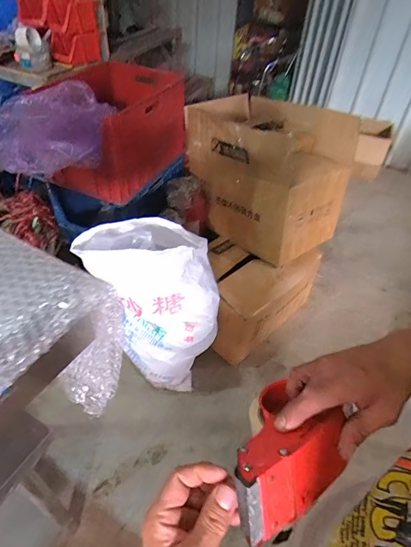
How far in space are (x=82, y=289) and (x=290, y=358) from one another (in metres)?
1.47

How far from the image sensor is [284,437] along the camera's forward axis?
31.3 cm

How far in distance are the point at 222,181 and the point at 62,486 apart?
4.258 feet

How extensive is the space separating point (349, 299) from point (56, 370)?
166.9 cm

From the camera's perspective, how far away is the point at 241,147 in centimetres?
138.3

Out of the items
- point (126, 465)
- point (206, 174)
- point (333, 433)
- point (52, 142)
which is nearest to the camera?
point (333, 433)

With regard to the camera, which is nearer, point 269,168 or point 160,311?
point 160,311

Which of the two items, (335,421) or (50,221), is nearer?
(335,421)

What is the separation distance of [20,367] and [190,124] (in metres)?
1.39

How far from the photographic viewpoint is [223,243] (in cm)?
167.2

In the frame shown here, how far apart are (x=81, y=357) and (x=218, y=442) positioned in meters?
1.09

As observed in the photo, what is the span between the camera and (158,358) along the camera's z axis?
136.8 centimetres

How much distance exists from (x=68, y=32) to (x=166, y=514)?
159.4 cm

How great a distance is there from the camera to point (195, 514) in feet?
1.07

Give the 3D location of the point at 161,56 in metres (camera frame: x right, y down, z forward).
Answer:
(-0.252, -1.251, 2.046)

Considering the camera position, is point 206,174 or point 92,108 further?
point 206,174

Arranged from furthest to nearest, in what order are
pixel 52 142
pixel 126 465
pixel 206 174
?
pixel 206 174 > pixel 126 465 > pixel 52 142

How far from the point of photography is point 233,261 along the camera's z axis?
1538mm

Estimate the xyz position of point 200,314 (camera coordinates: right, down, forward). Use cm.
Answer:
(-1.9, 14.4, 123.0)

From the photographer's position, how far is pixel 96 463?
4.252 feet

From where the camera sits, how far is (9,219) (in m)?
1.56

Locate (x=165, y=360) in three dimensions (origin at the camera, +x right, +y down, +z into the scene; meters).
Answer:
(-0.154, 0.337, 1.373)

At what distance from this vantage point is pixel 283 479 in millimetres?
291
